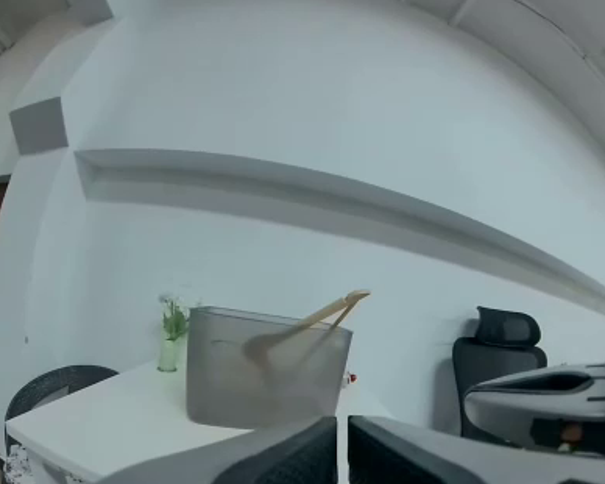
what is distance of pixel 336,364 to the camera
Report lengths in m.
0.444 m
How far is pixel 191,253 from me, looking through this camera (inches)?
34.1 in
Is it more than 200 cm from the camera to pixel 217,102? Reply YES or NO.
NO
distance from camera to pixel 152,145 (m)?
0.798 m
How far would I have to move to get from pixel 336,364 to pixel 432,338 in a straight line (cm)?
63.5 cm
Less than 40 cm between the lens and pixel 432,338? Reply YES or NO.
NO
